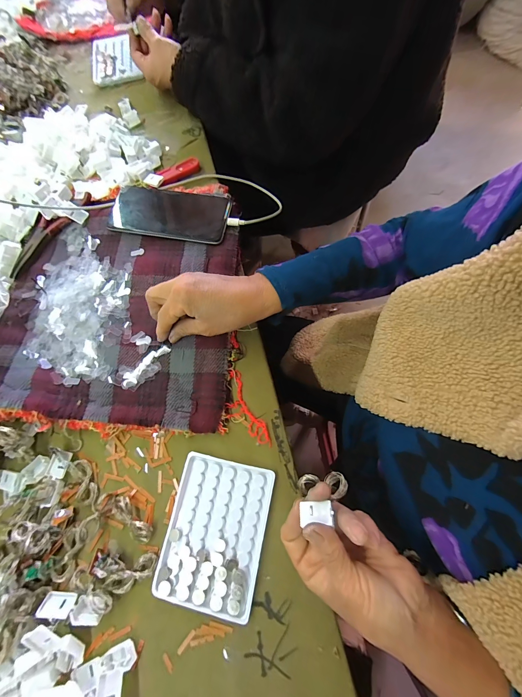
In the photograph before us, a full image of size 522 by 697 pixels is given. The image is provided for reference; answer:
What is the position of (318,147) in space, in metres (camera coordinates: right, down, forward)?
(0.095, -0.334, 0.488)

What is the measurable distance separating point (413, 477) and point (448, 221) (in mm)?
243

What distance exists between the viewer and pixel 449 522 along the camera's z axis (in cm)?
24.7

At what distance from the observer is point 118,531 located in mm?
297

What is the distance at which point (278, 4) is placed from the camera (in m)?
0.362

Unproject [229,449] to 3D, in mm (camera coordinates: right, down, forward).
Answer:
(-34, 108, 316)

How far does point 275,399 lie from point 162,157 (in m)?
0.421

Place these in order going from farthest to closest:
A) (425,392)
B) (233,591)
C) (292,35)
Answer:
(292,35) > (233,591) > (425,392)

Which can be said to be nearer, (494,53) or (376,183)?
(376,183)

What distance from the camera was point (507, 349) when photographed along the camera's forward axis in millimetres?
197

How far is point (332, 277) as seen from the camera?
322 mm

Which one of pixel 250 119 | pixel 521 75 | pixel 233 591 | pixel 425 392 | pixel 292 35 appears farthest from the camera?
pixel 521 75

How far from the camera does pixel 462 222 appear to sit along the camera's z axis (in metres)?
0.251

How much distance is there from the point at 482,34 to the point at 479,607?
2585 mm

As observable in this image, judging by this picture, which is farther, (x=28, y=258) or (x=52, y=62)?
(x=52, y=62)

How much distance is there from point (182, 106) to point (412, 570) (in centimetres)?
69.2

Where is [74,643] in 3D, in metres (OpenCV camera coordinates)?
(-0.164, 0.258, 0.258)

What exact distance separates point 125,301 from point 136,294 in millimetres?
16

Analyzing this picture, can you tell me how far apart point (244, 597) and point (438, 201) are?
161.6 cm

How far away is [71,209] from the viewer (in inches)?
15.72

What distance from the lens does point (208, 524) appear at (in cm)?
29.1

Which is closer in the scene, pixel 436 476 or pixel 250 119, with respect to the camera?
pixel 436 476

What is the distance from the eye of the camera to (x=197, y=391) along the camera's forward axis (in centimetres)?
32.4
